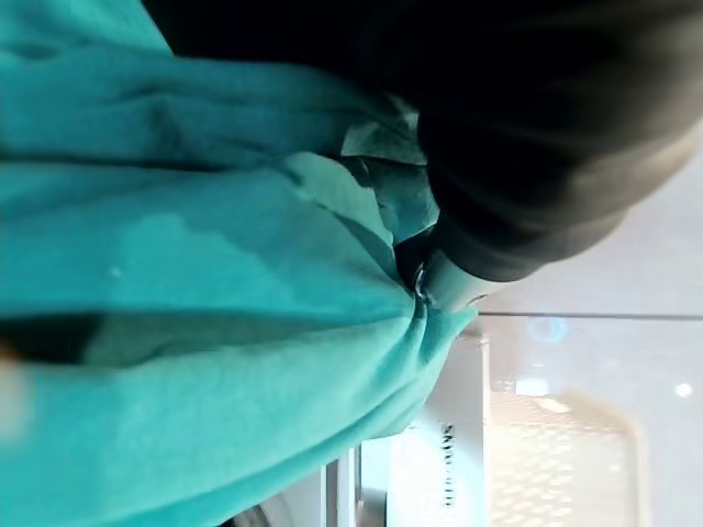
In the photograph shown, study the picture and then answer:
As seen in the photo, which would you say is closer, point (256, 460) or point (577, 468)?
point (256, 460)

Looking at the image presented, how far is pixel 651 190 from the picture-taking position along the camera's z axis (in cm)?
6.6

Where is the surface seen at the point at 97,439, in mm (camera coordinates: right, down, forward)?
(-54, 32, 72)

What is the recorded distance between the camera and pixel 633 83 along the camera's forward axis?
0.123ft

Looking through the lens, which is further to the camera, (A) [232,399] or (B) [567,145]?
(A) [232,399]

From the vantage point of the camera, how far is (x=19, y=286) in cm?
8.4

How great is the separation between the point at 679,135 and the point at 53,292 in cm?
12.9

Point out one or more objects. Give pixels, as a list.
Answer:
- cloth (198,286)

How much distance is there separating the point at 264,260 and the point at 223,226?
0.59 inches

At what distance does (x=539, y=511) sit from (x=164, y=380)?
40.8 cm

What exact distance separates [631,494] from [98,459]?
43.8 cm

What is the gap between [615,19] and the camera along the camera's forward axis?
0.032 m

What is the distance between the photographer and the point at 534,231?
0.216 feet

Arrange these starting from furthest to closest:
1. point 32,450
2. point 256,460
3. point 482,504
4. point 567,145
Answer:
point 482,504
point 256,460
point 32,450
point 567,145

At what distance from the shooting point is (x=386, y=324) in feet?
0.317

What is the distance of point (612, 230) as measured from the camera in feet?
0.250

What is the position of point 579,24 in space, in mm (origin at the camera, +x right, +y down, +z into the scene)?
(22, -25, 33)

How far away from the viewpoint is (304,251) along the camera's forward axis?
3.68 inches
